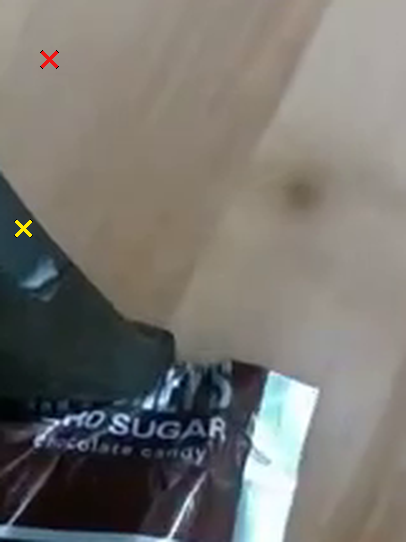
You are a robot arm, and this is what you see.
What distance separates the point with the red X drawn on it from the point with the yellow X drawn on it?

Best guess: 3.2 in.

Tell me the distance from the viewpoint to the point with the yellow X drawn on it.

It's 2.7 in away.

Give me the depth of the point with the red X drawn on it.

It's 5.7 in away.

